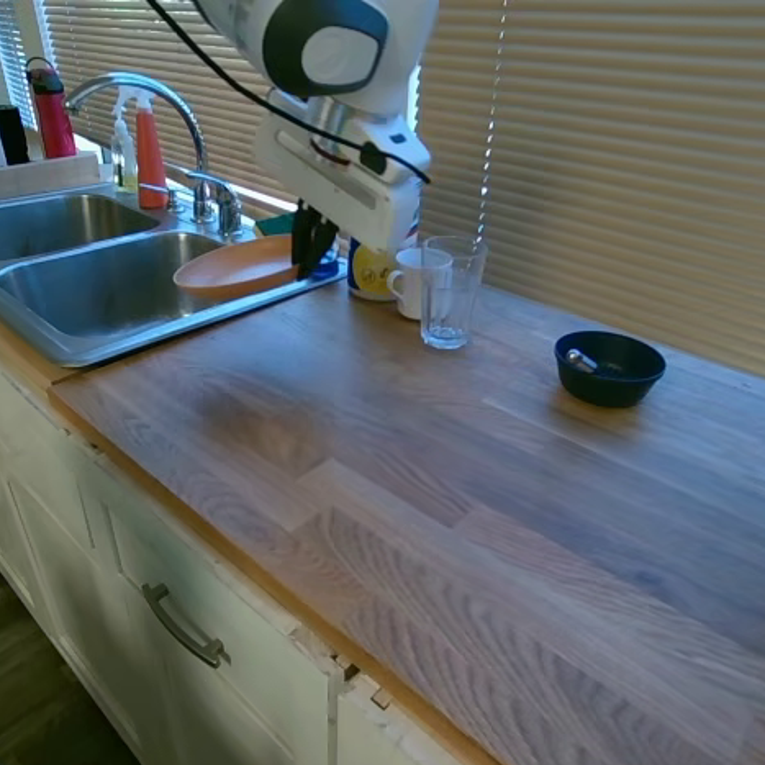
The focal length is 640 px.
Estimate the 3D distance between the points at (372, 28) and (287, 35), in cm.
7.2
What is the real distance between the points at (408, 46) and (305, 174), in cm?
16.9
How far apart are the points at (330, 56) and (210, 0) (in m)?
0.13
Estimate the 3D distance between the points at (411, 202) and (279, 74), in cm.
18.5
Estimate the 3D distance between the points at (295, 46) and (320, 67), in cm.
2.7
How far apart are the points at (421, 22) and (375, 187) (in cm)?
14.3
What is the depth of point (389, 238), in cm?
64.4
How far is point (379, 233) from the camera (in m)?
0.65
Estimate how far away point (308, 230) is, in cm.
71.9
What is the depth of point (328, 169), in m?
0.66
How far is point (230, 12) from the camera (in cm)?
52.8
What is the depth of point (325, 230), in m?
0.70
